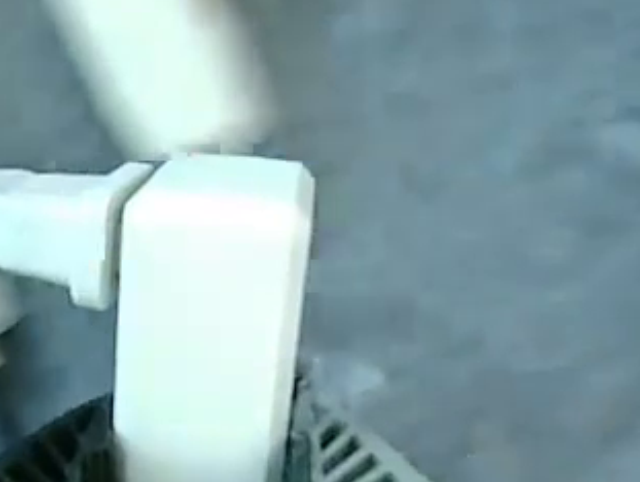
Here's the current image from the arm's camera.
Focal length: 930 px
- the already-plugged socket seen at (x=208, y=316) depth value (m): 0.116
- shallower of the spot at pixel (x=272, y=48) and the spot at pixel (x=210, y=196): spot at pixel (x=210, y=196)
- z offset the spot at pixel (x=301, y=134) from the spot at pixel (x=149, y=266) (m): 0.064
- camera range to the spot at pixel (x=492, y=406) (m): 0.173
- distance the already-plugged socket seen at (x=208, y=316) to the spot at pixel (x=492, y=406) (m): 0.076
- distance camera to the spot at pixel (x=147, y=149) (m): 0.163
